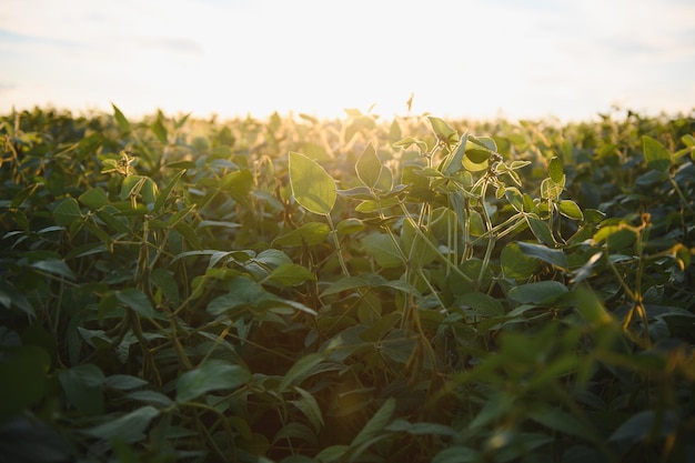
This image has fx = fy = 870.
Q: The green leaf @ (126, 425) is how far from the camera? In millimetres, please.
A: 979 millimetres
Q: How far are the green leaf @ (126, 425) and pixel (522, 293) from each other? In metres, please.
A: 0.524 metres
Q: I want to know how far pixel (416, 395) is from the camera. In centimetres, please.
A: 124.1 centimetres
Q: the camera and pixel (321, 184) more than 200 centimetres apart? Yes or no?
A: no
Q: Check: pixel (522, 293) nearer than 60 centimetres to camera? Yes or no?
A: no
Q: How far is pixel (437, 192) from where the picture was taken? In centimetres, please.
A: 126.9 centimetres
